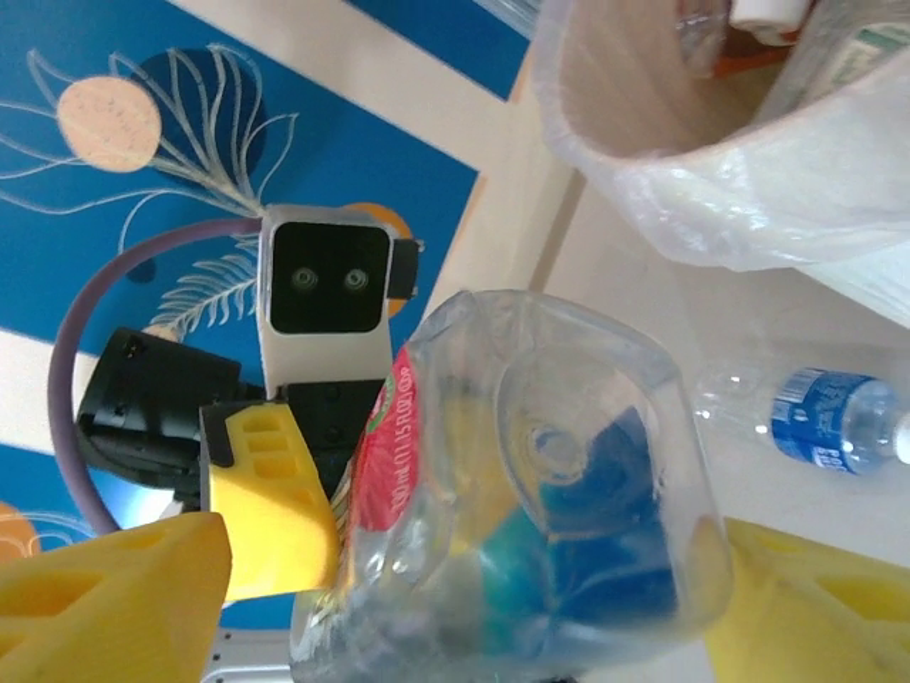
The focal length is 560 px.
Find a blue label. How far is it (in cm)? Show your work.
Position in the image: (811, 404)
Edge pixels: (809, 461), (827, 372)
Apparent size = sqrt((827 - 809)^2 + (461 - 372)^2) = 91 px
Actual size ≈ 5.9 cm
Depth = focal length * actual size / apparent size = 560 * 5.9 / 91 = 36.3 cm
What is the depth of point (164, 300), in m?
0.666
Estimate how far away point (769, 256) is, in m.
0.196
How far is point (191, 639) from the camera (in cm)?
8.2
